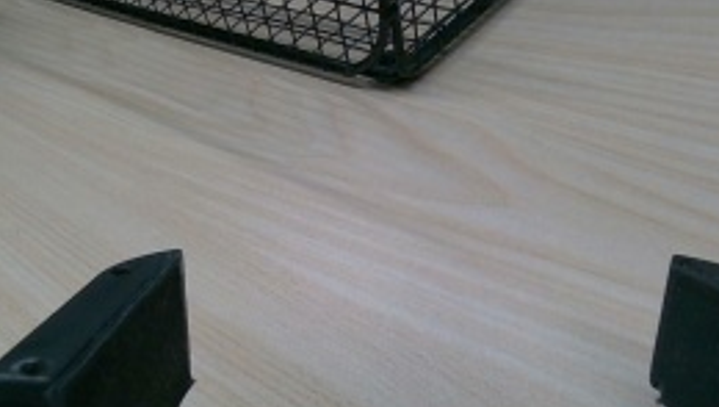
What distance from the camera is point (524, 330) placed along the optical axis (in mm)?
141

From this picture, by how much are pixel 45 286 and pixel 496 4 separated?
0.672 ft

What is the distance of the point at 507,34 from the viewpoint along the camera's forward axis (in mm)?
241

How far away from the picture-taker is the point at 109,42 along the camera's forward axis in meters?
0.302

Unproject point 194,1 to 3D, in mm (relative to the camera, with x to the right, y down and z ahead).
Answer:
(-85, -104, 316)

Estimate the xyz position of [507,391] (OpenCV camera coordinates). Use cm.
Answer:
(3.3, 4.2, 13.1)

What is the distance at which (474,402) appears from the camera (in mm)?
130

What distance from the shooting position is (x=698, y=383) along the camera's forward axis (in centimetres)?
7.9

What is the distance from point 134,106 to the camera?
25.3 cm

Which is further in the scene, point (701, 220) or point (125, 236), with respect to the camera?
point (125, 236)

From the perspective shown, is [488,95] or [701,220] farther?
[488,95]

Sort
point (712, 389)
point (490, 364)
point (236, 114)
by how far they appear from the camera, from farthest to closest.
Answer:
point (236, 114)
point (490, 364)
point (712, 389)

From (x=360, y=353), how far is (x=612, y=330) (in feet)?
0.194

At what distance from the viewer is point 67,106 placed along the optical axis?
26.3 cm

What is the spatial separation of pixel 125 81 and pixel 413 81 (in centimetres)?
13.1

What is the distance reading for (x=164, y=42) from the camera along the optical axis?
0.291 meters

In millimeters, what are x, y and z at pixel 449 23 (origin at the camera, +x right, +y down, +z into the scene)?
(35, -70, 240)

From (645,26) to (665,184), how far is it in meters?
0.088

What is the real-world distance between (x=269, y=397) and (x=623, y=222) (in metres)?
0.102

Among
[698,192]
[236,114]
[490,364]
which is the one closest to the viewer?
[490,364]

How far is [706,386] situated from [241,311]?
11.4 cm

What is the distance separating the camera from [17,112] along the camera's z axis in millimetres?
267

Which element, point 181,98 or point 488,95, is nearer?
point 488,95
